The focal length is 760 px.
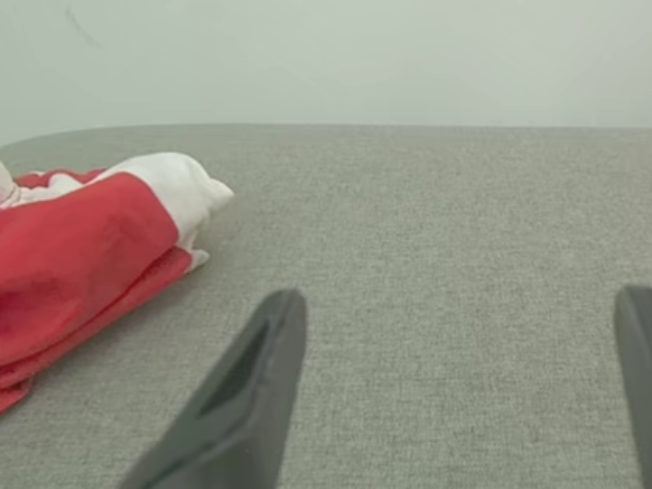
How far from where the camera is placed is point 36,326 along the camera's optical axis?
0.890 feet

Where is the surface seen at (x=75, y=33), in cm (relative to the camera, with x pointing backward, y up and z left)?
(-66.9, 17.2, 20.2)

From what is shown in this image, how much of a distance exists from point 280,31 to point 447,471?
483 mm

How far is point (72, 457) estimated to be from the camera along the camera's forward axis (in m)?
0.261

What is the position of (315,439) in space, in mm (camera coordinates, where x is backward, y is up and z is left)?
(-254, -65, 3)

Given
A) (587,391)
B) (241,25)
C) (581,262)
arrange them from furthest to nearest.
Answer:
1. (241,25)
2. (581,262)
3. (587,391)

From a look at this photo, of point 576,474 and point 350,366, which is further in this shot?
point 350,366

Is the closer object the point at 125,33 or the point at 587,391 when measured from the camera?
the point at 587,391

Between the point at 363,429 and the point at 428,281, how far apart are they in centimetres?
8.7

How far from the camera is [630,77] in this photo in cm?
62.1

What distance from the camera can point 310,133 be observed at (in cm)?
50.1

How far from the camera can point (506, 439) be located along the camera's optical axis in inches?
9.58

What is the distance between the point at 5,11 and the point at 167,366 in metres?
0.487

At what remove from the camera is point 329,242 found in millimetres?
359

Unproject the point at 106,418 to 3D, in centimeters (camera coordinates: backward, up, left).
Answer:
(-27.3, -6.0, 7.5)

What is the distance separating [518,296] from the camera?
0.998 ft

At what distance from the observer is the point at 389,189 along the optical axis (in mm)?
402

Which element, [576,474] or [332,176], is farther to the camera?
[332,176]

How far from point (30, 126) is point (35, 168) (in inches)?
8.72

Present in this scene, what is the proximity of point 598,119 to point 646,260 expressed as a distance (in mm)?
359

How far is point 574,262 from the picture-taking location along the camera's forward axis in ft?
1.057

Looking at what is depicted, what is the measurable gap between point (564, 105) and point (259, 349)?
595 mm

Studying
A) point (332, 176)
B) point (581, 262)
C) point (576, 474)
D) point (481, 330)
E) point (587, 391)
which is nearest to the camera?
point (576, 474)
